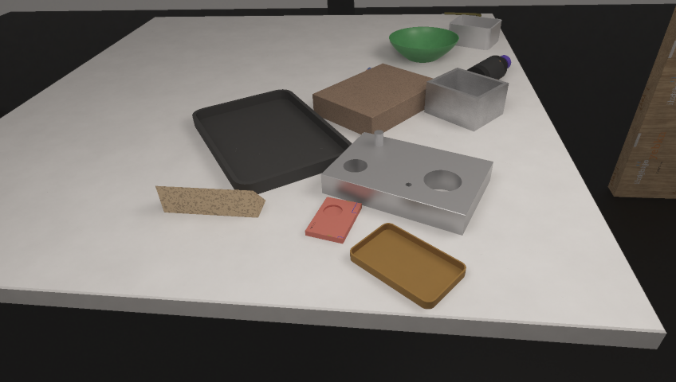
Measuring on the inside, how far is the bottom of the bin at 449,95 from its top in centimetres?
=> 5.3
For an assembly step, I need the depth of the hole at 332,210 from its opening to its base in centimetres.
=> 0.3
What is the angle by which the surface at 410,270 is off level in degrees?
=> 0
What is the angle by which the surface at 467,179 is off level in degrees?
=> 0
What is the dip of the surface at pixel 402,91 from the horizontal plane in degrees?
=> 0
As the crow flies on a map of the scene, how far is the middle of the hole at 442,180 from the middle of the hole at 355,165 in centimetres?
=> 12.4
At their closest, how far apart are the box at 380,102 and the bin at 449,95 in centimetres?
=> 0.5
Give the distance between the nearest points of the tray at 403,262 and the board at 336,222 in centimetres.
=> 2.1
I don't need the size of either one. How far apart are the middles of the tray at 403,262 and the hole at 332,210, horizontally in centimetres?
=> 13.0
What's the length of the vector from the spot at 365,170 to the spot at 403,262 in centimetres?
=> 15.8
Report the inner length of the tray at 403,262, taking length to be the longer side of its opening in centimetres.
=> 11.6
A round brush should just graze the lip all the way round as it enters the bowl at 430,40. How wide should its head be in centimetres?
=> 15.6
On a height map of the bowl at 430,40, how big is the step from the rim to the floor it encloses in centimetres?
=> 4.4
